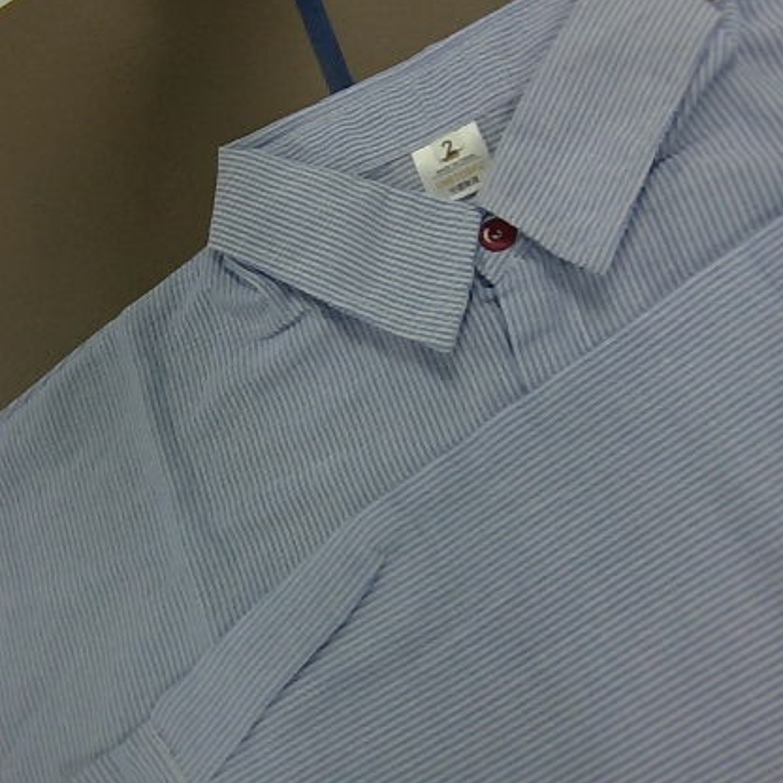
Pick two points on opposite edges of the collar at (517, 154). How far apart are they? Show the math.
Actual size ≈ 15.8 cm
Endpoints: (281, 280), (695, 61)
Apparent size = √((695 - 281)² + (280 - 61)²) = 468 px
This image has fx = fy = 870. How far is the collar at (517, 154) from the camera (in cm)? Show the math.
Distance = focal length × actual size / apparent size = 870 × 15.8 / 468 = 29.4 cm
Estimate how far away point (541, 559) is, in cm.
27.9
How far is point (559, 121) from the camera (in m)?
0.299
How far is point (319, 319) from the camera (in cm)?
32.4
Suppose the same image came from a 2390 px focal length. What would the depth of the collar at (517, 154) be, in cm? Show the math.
Distance = focal length × actual size / apparent size = 2390 × 15.8 / 468 = 80.7 cm
